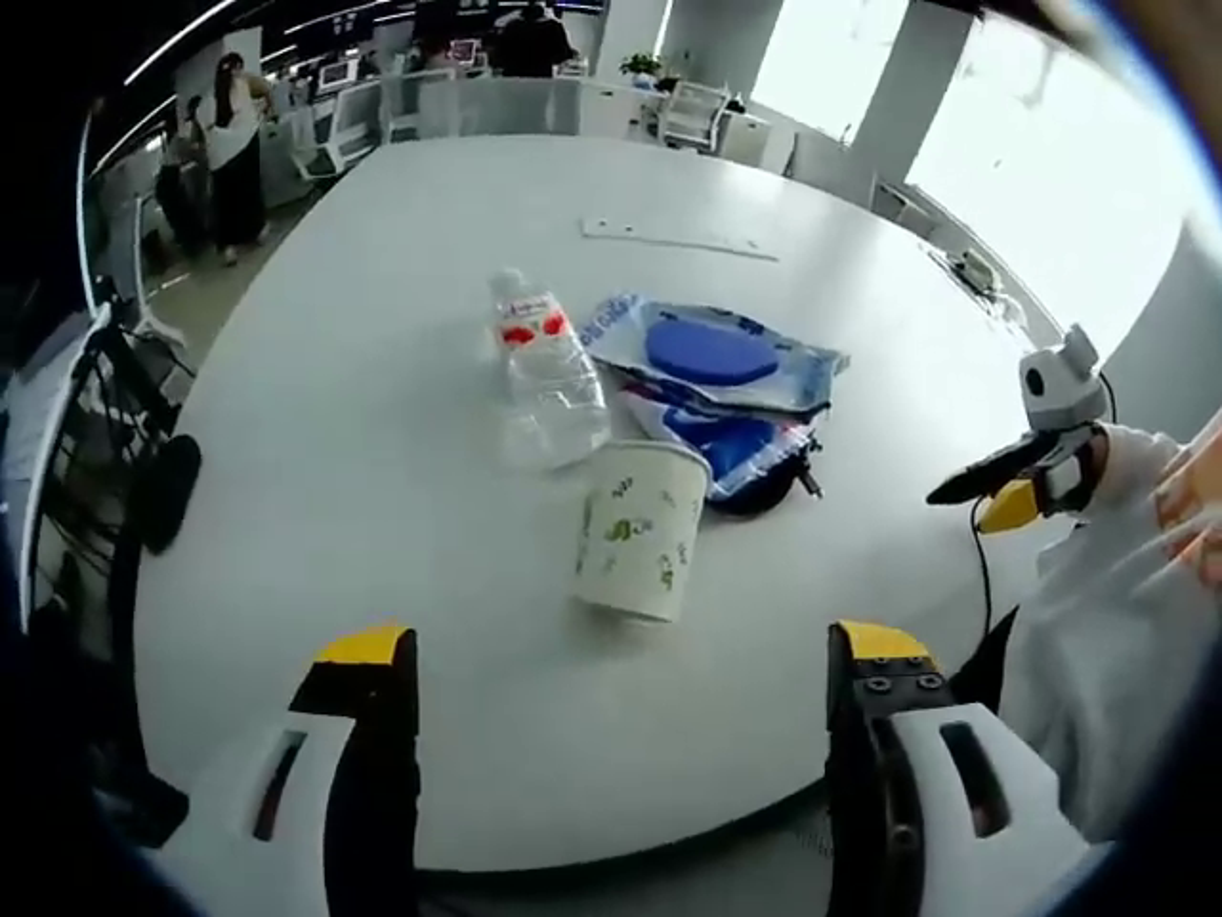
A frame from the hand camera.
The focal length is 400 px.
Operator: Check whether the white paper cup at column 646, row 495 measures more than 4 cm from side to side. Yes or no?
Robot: Yes
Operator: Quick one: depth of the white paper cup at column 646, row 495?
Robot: 192 mm
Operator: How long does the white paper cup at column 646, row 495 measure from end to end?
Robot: 84 mm
